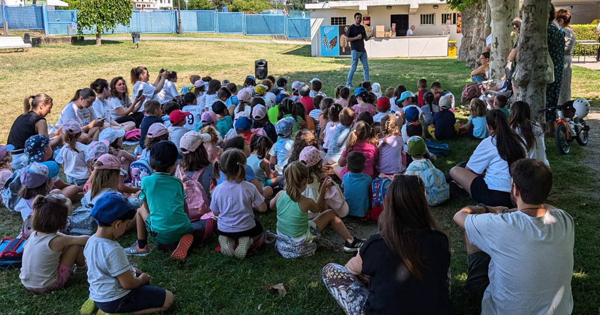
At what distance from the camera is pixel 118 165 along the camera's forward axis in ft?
15.2

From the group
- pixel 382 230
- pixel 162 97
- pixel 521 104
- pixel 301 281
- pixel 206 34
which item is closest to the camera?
pixel 382 230

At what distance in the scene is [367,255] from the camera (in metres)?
2.83

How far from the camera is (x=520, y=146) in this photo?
4.49 meters

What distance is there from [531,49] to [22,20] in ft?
129

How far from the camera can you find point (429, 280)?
2744mm

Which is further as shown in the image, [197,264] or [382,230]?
[197,264]

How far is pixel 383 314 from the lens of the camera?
2.78 m

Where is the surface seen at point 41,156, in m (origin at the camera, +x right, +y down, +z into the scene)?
(-3.14, -0.01, 6.11)

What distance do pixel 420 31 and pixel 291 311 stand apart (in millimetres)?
31504

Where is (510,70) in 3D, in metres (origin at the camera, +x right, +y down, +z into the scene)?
(4.01, -1.65, 9.51)

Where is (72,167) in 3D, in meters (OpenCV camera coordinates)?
(-2.82, 0.12, 6.21)

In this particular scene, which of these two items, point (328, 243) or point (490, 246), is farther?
point (328, 243)

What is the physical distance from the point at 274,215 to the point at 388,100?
10.0ft

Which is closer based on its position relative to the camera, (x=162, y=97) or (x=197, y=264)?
(x=197, y=264)

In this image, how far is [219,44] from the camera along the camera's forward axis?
3225 centimetres

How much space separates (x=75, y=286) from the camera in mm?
4046

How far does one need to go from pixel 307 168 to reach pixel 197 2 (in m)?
79.3

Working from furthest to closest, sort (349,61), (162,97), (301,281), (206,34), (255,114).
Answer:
1. (206,34)
2. (349,61)
3. (162,97)
4. (255,114)
5. (301,281)

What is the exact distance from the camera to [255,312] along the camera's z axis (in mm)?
3654

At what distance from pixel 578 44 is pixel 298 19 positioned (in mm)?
28399

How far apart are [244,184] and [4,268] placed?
2201mm

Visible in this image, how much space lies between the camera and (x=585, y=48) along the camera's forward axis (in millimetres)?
22368
